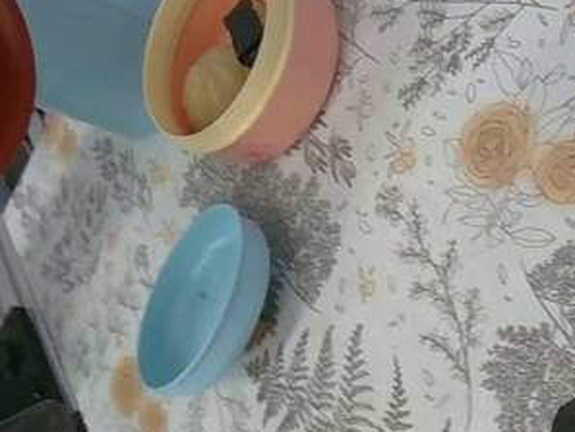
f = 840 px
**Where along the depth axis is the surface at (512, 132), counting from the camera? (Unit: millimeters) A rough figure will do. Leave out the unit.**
376

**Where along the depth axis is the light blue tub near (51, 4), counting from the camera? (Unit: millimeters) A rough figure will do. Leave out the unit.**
504

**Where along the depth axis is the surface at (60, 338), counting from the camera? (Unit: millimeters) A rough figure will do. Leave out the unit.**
633

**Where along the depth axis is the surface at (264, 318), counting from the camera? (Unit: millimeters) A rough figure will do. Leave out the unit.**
470

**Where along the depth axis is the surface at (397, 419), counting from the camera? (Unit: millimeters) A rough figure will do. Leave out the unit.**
389

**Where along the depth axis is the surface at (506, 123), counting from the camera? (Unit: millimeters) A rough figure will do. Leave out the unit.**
380

